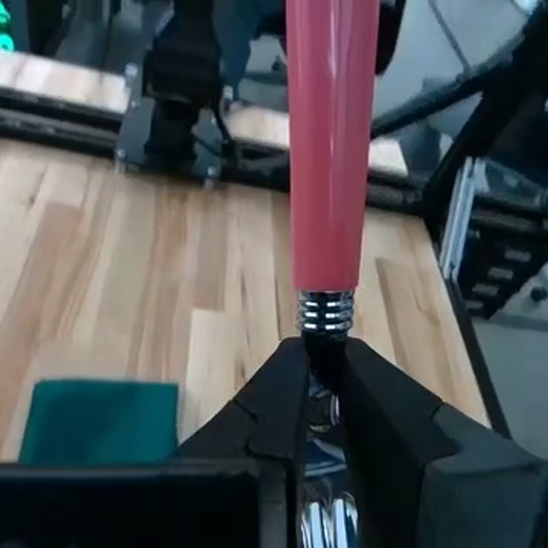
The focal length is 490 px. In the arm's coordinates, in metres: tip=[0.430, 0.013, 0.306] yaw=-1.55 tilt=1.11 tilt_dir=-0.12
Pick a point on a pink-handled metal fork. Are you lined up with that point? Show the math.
Pink-handled metal fork: at (331, 136)
Where the gripper would land, going straight down: (330, 364)
Offset right in the image: about -0.015 m
Offset up in the image: about 0.013 m
Image right, in the arm's axes = (cos(yaw), sin(yaw)) = (cos(-1.55), sin(-1.55)) = (0.021, -1.000)
Image up, in the arm's axes = (-sin(yaw), cos(yaw)) = (1.000, 0.021)
Move = offset right * image right + offset up * image up = -0.015 * (0.021, -1.000) + 0.013 * (1.000, 0.021) = (0.013, 0.015) m
New position = tip + move = (0.430, 0.013) + (0.013, 0.015) = (0.443, 0.028) m
Distance to move = sqrt(0.013^2 + 0.015^2) = 0.01985 m
Lined up (within 0.02 m)? 0.01985 < 0.02, so yes
